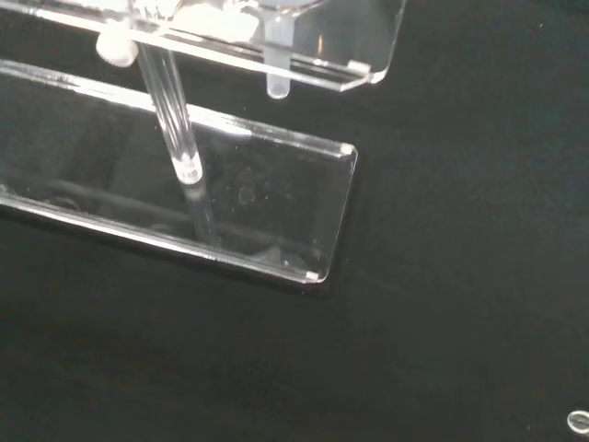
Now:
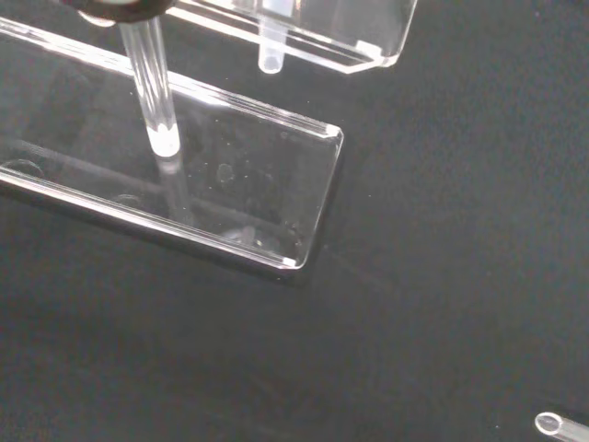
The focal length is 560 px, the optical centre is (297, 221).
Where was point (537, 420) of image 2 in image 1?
[569, 419]
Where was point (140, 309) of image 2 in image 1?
[174, 329]
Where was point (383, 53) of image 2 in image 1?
[371, 70]
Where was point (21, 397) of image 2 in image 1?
[68, 417]
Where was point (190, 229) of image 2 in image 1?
[216, 250]
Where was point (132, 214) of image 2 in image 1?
[162, 239]
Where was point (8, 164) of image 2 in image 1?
[47, 201]
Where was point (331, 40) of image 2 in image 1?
[327, 63]
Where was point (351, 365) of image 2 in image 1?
[378, 372]
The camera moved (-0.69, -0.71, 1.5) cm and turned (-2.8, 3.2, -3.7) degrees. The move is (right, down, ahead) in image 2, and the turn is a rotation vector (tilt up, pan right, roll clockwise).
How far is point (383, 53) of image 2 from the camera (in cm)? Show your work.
Match in image 1: (371, 70)
Lens distortion: small
Corrected for the turn = (371, 70) rotated by (2.8, -3.2, 3.7) degrees = (351, 45)
Parallax in x = 351 - 383 = -32 px
Pixels from centre = 351 - 297 = 54 px
Depth = (focal length × move right - pixels from centre × move ahead) / parallax = (560 × (-0.69) - 54 × 1.5) / (-32) = (-386.4 - 81) / (-32) = -467.4 / (-32) = 14.6 cm
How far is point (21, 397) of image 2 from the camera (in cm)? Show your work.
Match in image 1: (68, 417)
Lens distortion: small
Corrected for the turn = (68, 417) rotated by (2.8, -3.2, 3.7) degrees = (23, 375)
Parallax in y = 375 - 397 = -22 px
Pixels from centre = 375 - 221 = 154 px
Depth = (focal length × move down - pixels from centre × move ahead) / parallax = (560 × (-0.71) - 154 × 1.5) / (-22) = (-397.6 - 231) / (-22) = -628.6 / (-22) = 28.6 cm
